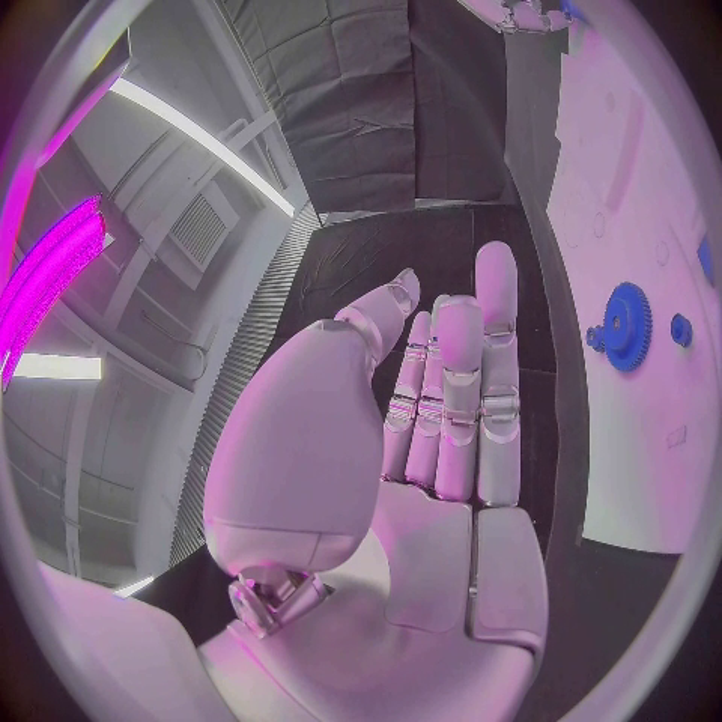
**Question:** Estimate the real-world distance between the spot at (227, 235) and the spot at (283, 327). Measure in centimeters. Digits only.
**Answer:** 143

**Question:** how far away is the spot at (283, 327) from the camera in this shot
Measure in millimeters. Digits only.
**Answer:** 1250

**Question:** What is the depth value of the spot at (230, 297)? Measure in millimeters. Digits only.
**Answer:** 1703

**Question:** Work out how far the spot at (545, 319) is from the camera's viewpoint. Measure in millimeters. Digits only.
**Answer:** 693

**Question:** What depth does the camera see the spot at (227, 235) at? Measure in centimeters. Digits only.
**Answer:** 177

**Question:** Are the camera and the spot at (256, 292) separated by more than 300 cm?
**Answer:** no

